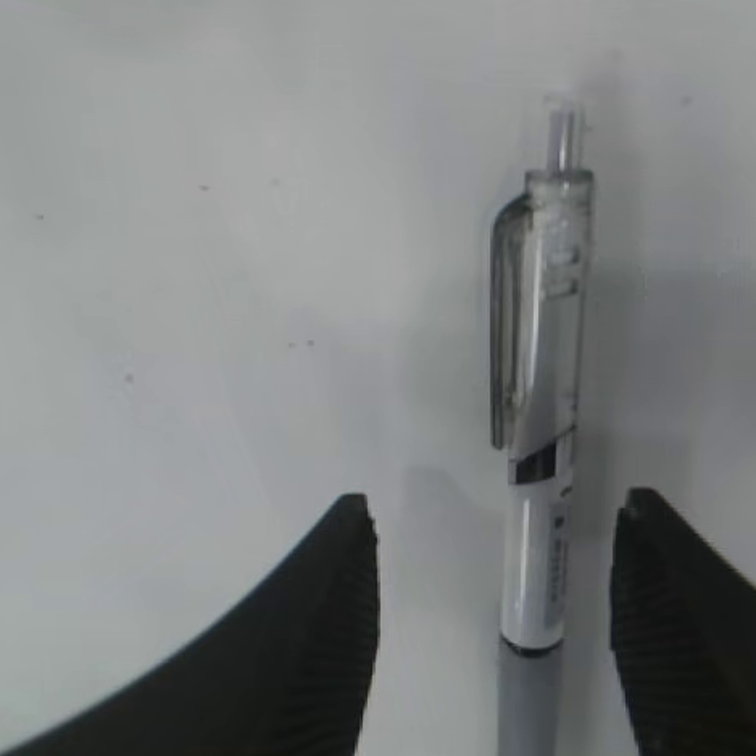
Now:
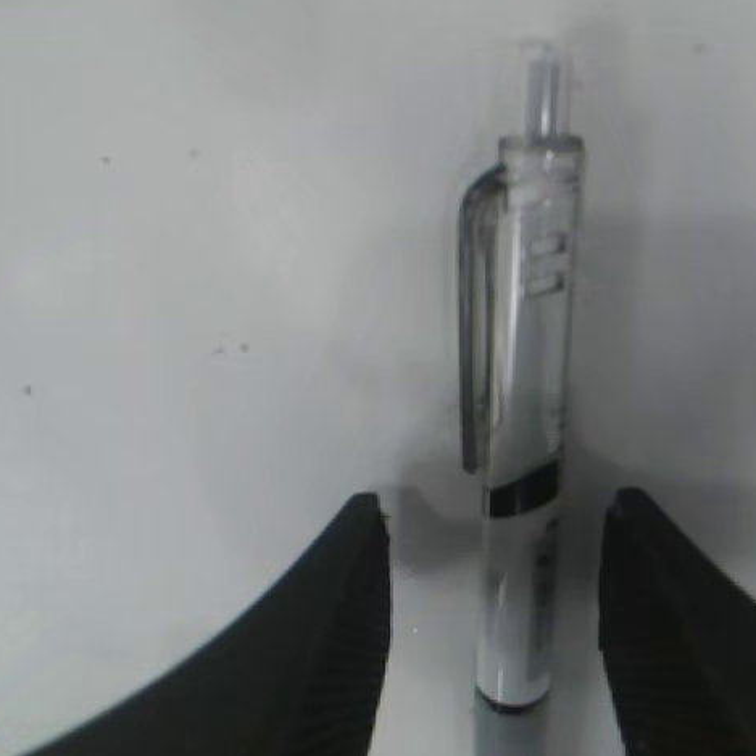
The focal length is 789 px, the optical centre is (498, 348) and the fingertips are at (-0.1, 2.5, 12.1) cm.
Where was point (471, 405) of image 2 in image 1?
[500, 392]
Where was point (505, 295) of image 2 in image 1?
[529, 298]
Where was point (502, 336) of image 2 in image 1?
[526, 332]
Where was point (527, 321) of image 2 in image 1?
[547, 319]
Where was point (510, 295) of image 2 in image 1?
[533, 298]
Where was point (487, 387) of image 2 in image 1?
[513, 376]
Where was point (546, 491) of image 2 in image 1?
[561, 461]
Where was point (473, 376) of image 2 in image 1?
[501, 367]
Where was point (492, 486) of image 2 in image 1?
[517, 458]
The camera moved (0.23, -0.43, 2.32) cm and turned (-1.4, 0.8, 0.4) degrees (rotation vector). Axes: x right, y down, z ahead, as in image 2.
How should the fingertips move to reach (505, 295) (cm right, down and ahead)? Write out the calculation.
Match in image 1: (529, 298)
Lens distortion: small
With the camera's turn undone = (529, 298) rotated by (1.4, -0.8, -0.4) degrees = (518, 278)
Shift in y = 278 − 295 = -17 px
Pixels from centre = 278 − 348 = -70 px
Depth = (focal length × move down − pixels from centre × move ahead) / shift = (789 × (-0.43) − (-70) × 2.32) / (-17) = (-339.27 − (-162.4)) / (-17) = -176.87 / (-17) = 10.4 cm
Right of the camera = (x − centre x) × depth / focal length = (505 − 498) × 10.4 / 789 = 0.1 cm
Down from the camera = (y − centre y) × depth / focal length = (295 − 348) × 10.4 / 789 = -0.7 cm
Offset = (right, down, depth) − fingertips = (0.1, -0.7, 10.4) − (-0.1, 2.5, 12.1) = (0.2, -3.2, -1.7) cm
Between the fingers? no
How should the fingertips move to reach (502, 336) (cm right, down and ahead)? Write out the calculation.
Match in image 1: (526, 332)
Lens distortion: small
With the camera's turn undone = (526, 332) rotated by (1.4, -0.8, -0.4) degrees = (515, 313)
Shift in y = 313 − 336 = -23 px
Pixels from centre = 313 − 348 = -35 px
Depth = (focal length × move down − pixels from centre × move ahead) / shift = (789 × (-0.43) − (-35) × 2.32) / (-23) = (-339.27 − (-81.2)) / (-23) = -258.07 / (-23) = 11.2 cm
Right of the camera = (x − centre x) × depth / focal length = (502 − 498) × 11.2 / 789 = 0.1 cm
Down from the camera = (y − centre y) × depth / focal length = (336 − 348) × 11.2 / 789 = -0.2 cm
Offset = (right, down, depth) − fingertips = (0.1, -0.2, 11.2) − (-0.1, 2.5, 12.1) = (0.2, -2.7, -0.9) cm
Between the fingers? no
